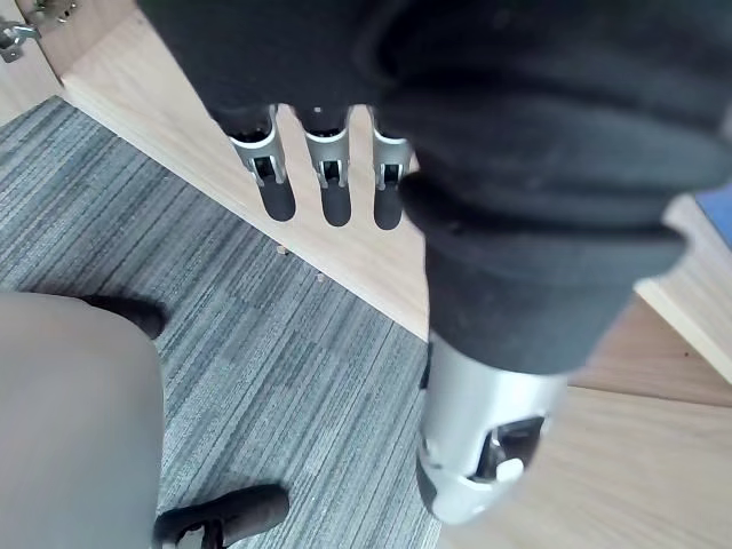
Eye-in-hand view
pixel column 273, row 177 vs pixel column 206, row 145 closest:
pixel column 273, row 177
pixel column 273, row 177–pixel column 164, row 77 distance (mm):
508
est. distance pixel column 716, row 224 to pixel column 76, row 113 (mm):
795
pixel column 665, row 23 camera distance (mm):
31
dist pixel column 665, row 23 to pixel column 206, row 145 (mm):
586
farther one between pixel column 716, row 224 and pixel column 76, row 113:
pixel column 76, row 113
distance from camera to pixel column 164, row 77 (mm):
497
